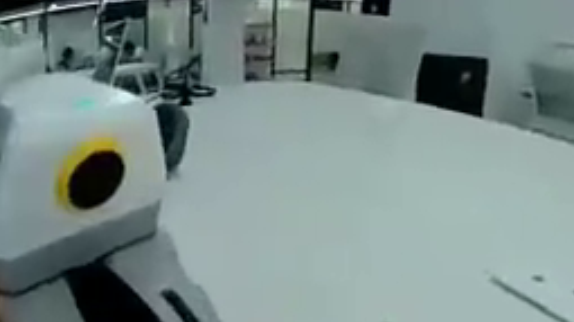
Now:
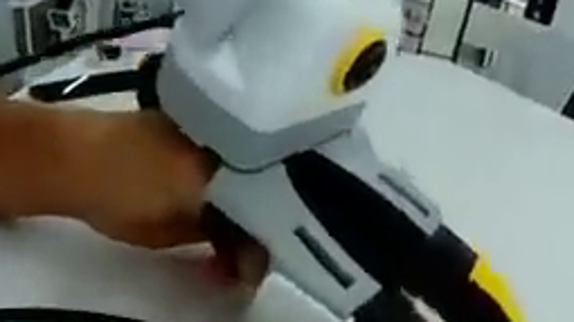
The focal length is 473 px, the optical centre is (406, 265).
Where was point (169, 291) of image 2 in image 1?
out of view
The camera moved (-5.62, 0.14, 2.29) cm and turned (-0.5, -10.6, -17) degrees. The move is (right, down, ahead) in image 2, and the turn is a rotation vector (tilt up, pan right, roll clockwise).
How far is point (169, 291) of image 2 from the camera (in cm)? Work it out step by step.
Same point in image 1: out of view, so can't triangulate
Depth: about 20.7 cm
